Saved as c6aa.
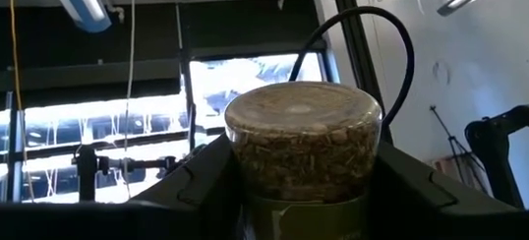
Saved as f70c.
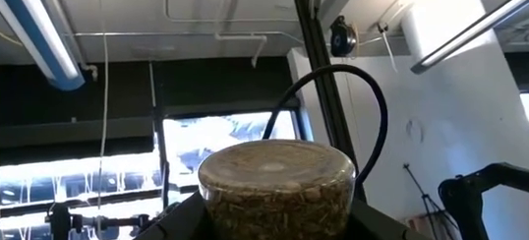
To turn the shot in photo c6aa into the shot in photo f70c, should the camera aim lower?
no
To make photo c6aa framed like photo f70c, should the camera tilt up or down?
up
